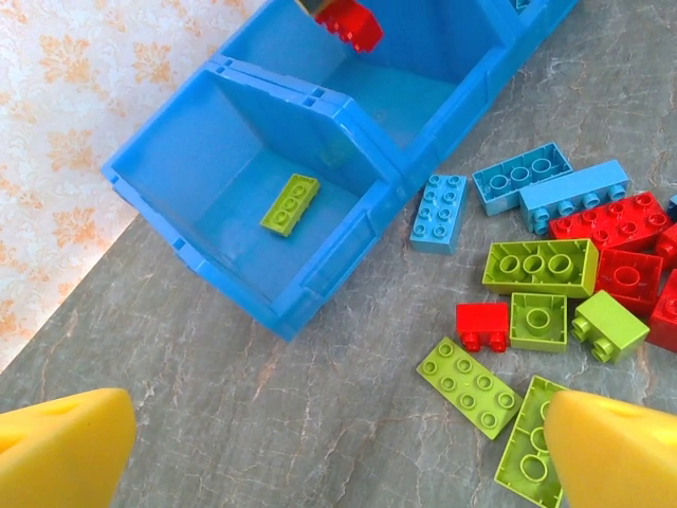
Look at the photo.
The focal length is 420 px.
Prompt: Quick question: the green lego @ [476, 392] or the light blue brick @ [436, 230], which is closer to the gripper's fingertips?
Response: green lego

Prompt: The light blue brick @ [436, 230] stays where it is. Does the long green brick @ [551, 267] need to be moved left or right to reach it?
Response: left

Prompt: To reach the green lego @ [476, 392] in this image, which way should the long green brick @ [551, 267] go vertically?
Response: down

